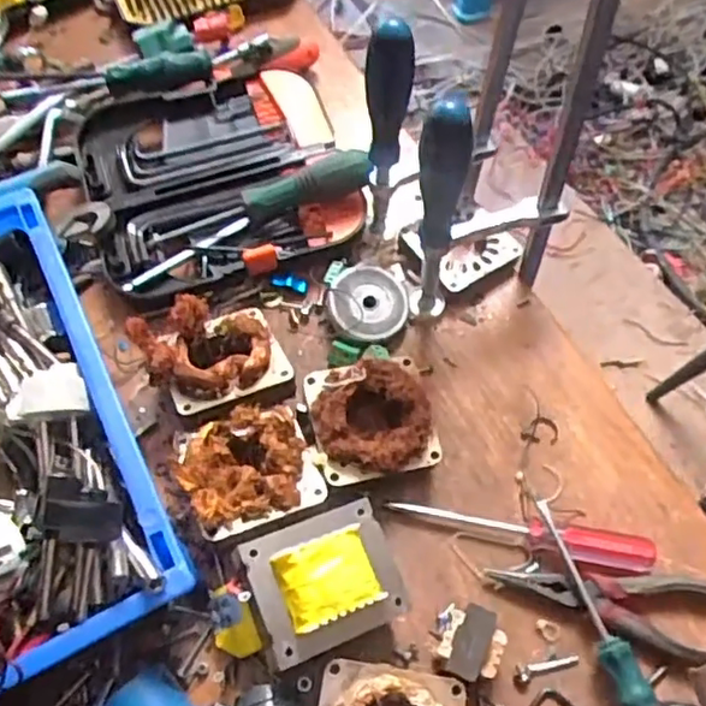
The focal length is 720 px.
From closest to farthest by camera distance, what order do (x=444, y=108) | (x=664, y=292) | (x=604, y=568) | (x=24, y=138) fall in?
1. (x=444, y=108)
2. (x=604, y=568)
3. (x=24, y=138)
4. (x=664, y=292)

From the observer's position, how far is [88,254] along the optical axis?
1.947 ft

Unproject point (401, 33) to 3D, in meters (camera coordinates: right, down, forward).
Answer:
(0.030, -0.200, 0.449)

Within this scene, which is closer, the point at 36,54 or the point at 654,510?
the point at 654,510

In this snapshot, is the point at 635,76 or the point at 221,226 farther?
the point at 635,76

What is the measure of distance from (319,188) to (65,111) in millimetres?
266

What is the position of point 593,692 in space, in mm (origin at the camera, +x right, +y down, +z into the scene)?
(146, 206, 433)

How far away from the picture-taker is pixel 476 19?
187.0 cm

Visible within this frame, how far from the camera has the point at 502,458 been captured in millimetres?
511

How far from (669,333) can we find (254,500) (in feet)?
3.639

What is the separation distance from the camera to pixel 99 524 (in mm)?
377

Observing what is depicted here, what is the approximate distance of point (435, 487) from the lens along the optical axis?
50.0 cm

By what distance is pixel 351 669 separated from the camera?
40.4 centimetres

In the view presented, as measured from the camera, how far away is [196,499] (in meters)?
0.438

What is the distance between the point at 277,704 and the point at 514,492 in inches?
8.22

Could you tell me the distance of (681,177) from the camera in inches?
61.99

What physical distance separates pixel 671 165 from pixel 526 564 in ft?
4.593

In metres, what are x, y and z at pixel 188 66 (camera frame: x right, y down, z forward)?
(-0.151, -0.262, 0.656)

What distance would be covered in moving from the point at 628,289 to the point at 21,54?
111.2cm

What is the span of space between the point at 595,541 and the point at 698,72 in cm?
166.5

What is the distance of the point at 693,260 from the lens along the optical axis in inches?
57.29

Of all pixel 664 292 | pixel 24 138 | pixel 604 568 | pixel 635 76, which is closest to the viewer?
pixel 604 568

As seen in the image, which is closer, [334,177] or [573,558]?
[573,558]
